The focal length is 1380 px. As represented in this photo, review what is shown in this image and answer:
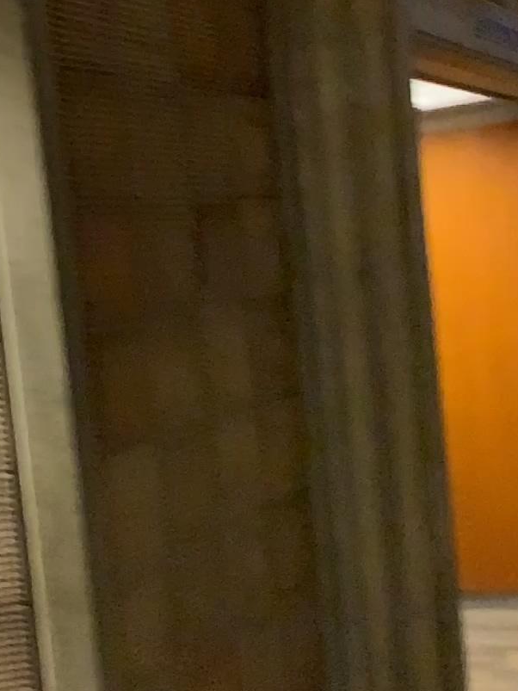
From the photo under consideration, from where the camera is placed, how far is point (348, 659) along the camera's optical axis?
3586 mm

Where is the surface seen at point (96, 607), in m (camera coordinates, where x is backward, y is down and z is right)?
(-2.57, 0.49, -0.31)

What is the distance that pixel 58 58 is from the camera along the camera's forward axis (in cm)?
260

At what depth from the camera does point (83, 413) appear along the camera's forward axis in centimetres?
256

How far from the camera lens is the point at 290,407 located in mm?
3478

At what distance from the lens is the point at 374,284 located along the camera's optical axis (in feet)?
11.3

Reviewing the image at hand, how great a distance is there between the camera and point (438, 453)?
141 inches

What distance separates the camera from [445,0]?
3980 mm

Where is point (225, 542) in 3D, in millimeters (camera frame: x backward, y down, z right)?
(-3106, 447, -75)

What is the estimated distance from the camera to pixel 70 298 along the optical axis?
256 cm

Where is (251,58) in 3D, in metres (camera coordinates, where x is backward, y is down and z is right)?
(-3.41, -0.70, -0.02)

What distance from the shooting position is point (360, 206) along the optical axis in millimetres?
3437
